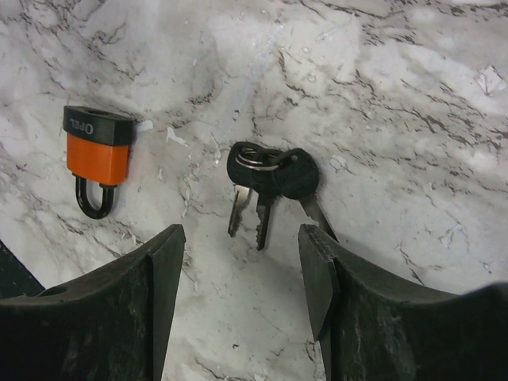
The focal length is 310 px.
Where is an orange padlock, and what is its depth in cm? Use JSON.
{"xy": [99, 135], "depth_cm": 18.2}
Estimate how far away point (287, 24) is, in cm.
15.5
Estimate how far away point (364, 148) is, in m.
0.15
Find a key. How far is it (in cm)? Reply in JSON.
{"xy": [295, 178], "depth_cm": 15.0}
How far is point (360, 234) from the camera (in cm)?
15.1
